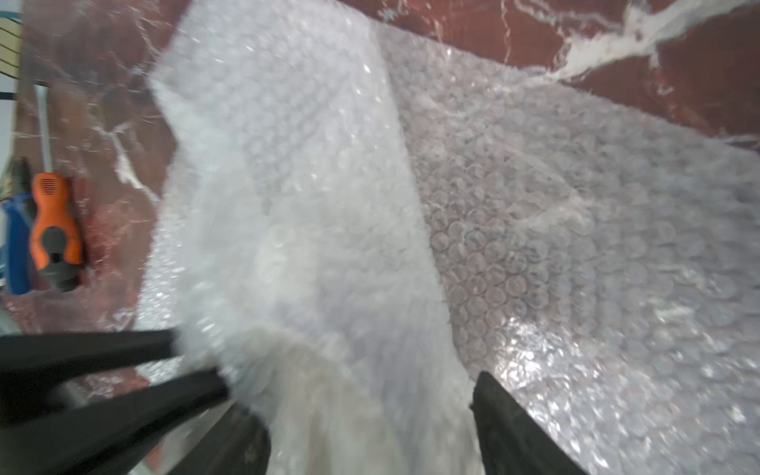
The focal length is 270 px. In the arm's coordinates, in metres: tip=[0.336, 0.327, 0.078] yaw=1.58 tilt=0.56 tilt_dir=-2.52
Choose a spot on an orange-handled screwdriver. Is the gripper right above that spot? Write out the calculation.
Orange-handled screwdriver: at (56, 253)
Where the gripper would land: (412, 326)
Error right in the picture ≈ -0.345 m
Error up in the picture ≈ 0.029 m
Picture right, in the arm's axes = (cos(yaw), sin(yaw)) = (cos(1.58), sin(1.58)) = (-0.009, 1.000)
Picture up, in the arm's axes = (-sin(yaw), cos(yaw)) = (-1.000, -0.009)
Move = error right × picture right + error up × picture up = -0.345 × (-0.009, 1.000) + 0.029 × (-1.000, -0.009) = (-0.026, -0.345) m
New position = tip + move = (0.336, 0.327) + (-0.026, -0.345) = (0.310, -0.018) m
Distance to move = √((-0.026)² + (-0.345)²) = 0.346 m
Lined up (within 0.02 m)? 0.346 ≥ 0.02, so no
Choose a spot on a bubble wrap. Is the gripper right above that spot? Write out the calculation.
Bubble wrap: at (589, 241)
Where the gripper would land: (412, 326)
Error right in the picture ≈ 0.082 m
Error up in the picture ≈ 0.047 m
Picture right, in the arm's axes = (cos(yaw), sin(yaw)) = (cos(1.58), sin(1.58)) = (-0.009, 1.000)
Picture up, in the arm's axes = (-sin(yaw), cos(yaw)) = (-1.000, -0.009)
Move = error right × picture right + error up × picture up = 0.082 × (-0.009, 1.000) + 0.047 × (-1.000, -0.009) = (-0.048, 0.082) m
New position = tip + move = (0.336, 0.327) + (-0.048, 0.082) = (0.288, 0.409) m
Distance to move = √((-0.048)² + 0.082²) = 0.095 m
Lined up (within 0.02 m)? 0.095 ≥ 0.02, so no
